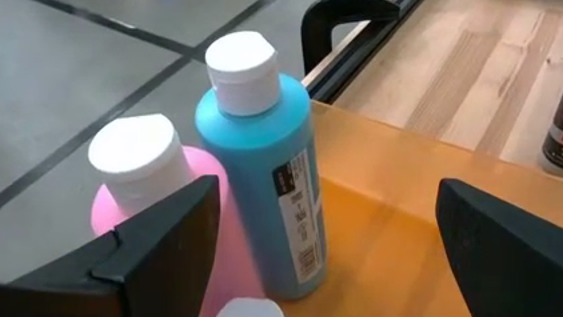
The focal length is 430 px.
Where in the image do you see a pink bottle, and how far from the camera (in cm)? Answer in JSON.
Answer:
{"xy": [151, 175], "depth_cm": 13.0}

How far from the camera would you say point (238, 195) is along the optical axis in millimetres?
191

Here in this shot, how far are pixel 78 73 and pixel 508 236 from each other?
2272 mm

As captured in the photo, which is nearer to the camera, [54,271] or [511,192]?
[54,271]

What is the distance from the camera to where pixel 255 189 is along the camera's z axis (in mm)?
186

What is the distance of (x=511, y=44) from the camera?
0.40m

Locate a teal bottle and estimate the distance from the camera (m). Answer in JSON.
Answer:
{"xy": [268, 193], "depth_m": 0.186}

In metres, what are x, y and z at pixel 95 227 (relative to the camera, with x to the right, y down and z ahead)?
(-0.063, 0.023, 0.149)

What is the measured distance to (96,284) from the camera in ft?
0.20

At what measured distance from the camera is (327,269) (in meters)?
0.27

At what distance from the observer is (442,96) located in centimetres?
36.8

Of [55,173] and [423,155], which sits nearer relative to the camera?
[423,155]

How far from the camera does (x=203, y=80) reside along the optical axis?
189.6 centimetres

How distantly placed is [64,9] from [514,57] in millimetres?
2774

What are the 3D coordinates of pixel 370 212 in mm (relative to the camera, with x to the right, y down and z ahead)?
(61, 37, 298)

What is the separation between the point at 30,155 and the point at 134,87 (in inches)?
19.59

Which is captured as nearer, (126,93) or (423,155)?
(423,155)

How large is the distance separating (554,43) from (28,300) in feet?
1.54

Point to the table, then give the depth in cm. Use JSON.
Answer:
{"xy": [490, 73], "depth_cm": 37.9}

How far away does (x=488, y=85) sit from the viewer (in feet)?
1.21
